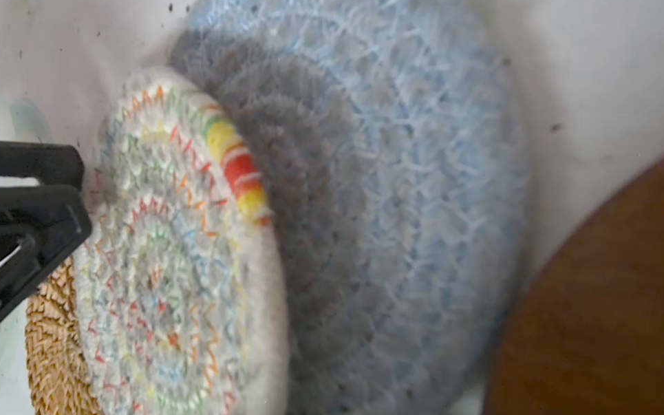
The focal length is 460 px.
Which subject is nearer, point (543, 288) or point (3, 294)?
point (543, 288)

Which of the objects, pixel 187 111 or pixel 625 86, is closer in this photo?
pixel 625 86

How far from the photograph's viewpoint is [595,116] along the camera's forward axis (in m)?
0.07

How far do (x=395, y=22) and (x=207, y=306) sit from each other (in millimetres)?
66

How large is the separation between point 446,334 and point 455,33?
4.8 centimetres

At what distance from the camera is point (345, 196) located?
0.307 feet

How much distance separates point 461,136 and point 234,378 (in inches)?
2.35

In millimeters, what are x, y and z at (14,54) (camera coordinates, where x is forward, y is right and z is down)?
(204, -157, -71)

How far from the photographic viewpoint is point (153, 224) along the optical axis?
0.372ft

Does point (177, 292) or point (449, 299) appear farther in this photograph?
point (177, 292)

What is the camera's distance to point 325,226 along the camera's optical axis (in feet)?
0.31

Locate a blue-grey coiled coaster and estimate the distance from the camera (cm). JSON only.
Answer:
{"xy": [391, 188], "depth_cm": 8.9}

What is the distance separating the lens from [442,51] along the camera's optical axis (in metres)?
0.08

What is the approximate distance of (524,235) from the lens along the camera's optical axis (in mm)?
80

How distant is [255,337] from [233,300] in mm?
10

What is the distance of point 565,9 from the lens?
7.6cm

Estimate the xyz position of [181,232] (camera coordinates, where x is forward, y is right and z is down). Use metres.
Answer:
(0.104, -0.035, 0.006)

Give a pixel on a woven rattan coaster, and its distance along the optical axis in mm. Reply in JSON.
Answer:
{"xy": [69, 404], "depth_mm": 165}

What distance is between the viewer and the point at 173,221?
4.19 inches
